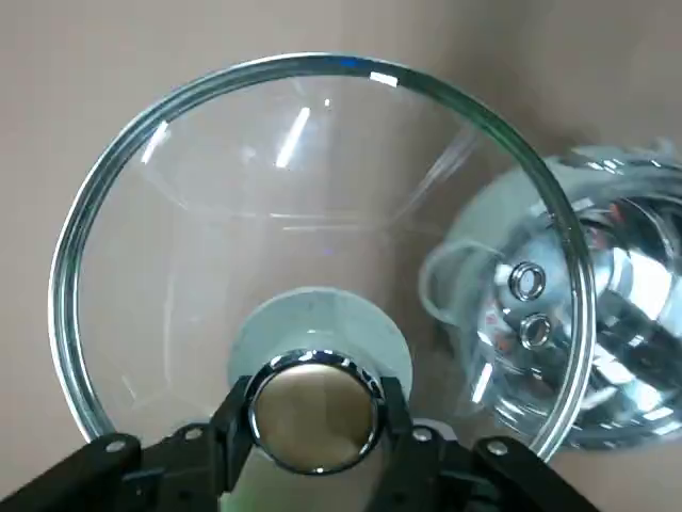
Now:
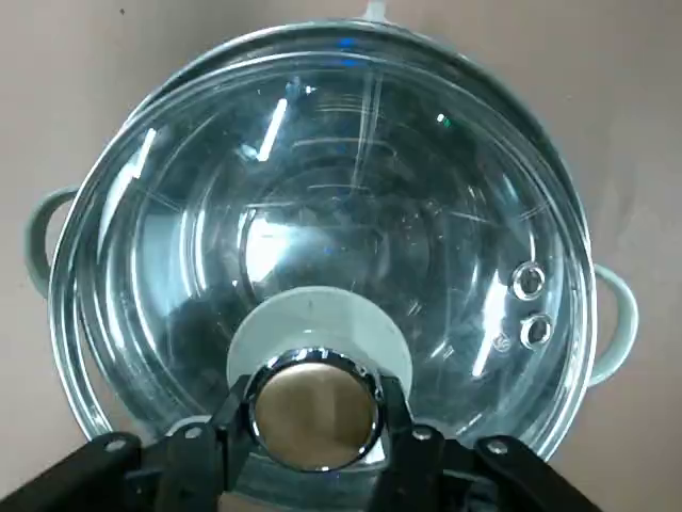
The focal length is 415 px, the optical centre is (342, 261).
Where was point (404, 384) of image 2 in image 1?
moved
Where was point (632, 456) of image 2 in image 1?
out of view
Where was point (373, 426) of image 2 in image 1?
moved
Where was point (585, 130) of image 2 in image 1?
out of view
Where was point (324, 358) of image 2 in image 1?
moved
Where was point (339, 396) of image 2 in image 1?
moved
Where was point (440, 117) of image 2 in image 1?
out of view
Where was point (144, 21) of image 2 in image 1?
hidden
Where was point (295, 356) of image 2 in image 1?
moved
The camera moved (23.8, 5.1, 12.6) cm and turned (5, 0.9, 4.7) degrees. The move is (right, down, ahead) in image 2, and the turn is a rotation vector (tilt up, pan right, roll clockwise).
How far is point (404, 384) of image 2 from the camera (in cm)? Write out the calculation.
In image 1: it moved, so can't triangulate
Estimated depth ≈ 15.7 cm
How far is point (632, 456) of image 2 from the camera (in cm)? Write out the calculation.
In image 1: out of view, so can't triangulate
Estimated depth ≈ 35.6 cm
